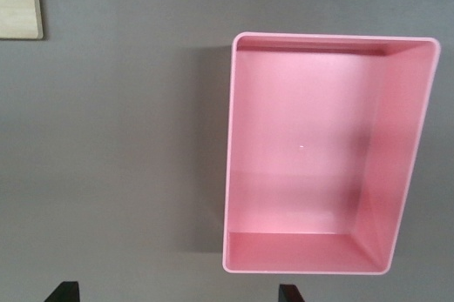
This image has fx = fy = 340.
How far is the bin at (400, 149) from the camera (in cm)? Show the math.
Actual span: about 25.3 cm
Opposite edges: (227, 151), (415, 158)
Apparent span = sqrt((415 - 227)^2 + (158 - 151)^2) = 188 px
Depth = focal length * actual span / apparent span = 340 * 25.3 / 188 = 45.8 cm
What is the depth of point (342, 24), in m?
0.468
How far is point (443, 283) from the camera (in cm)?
59.9
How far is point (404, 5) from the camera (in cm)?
46.0
